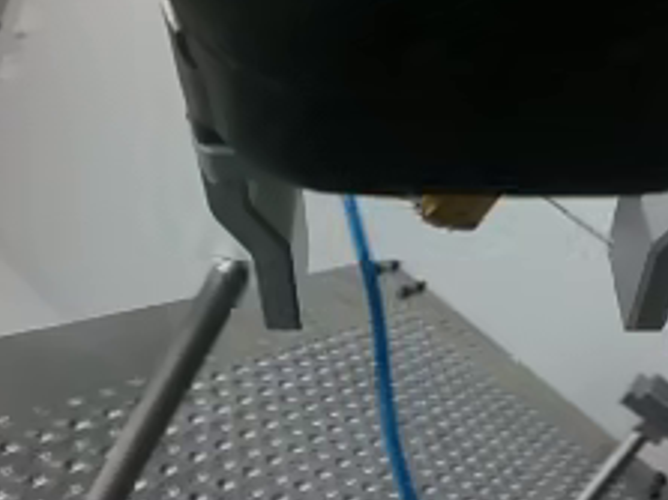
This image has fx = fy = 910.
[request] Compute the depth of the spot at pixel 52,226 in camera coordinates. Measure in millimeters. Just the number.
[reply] 1661
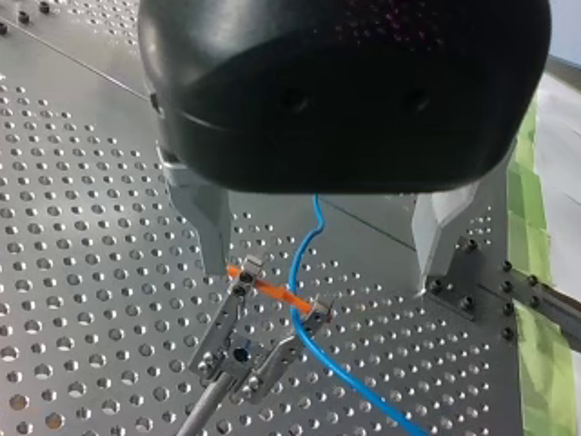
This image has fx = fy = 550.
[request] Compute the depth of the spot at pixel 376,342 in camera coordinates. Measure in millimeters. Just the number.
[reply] 402
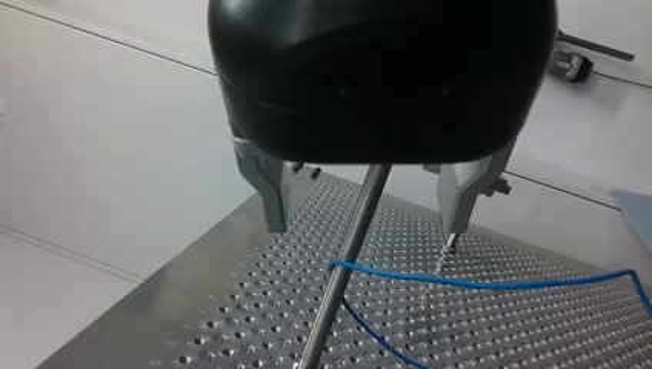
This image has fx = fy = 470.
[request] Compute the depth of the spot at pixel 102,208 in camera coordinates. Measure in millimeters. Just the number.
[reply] 1392
